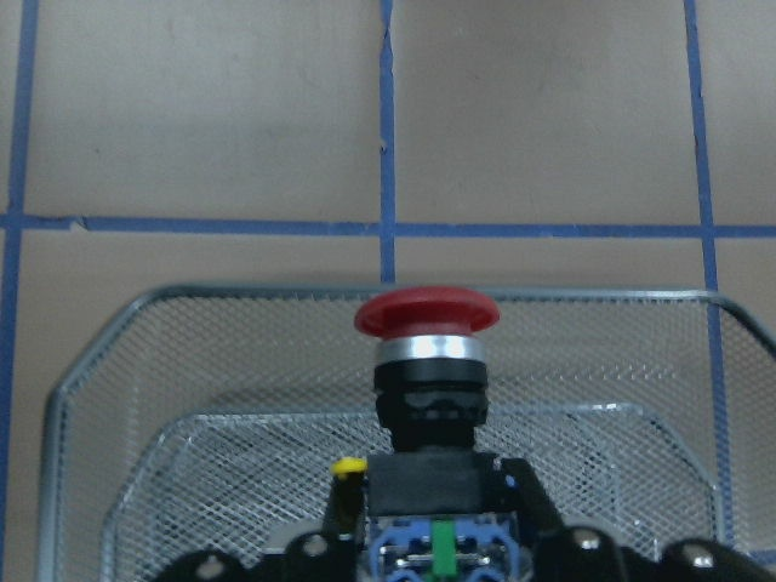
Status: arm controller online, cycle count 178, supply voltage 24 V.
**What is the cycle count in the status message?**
The cycle count is 178.

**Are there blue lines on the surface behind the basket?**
Yes, there are.

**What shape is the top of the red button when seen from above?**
Round.

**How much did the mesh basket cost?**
I can't tell the basket's price from the photo.

**Next target the button at (428, 363): what gripper-frame move gets the fingertips there? Round it.**
Roughly 0 centimetres to the left, 4 centimetres up and 0 centimetres back.

